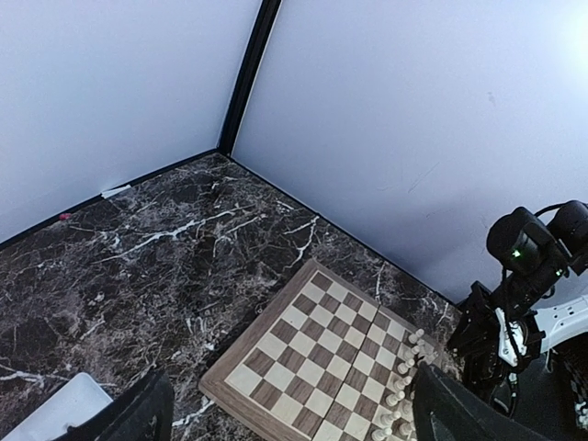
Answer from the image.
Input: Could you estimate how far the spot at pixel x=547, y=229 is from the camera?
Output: 0.30m.
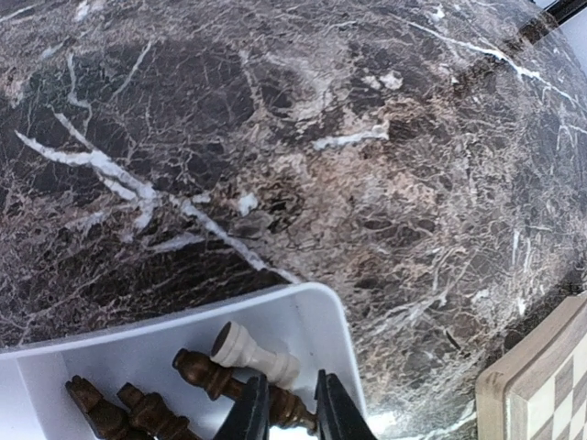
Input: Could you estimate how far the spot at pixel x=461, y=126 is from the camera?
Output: 0.17m.
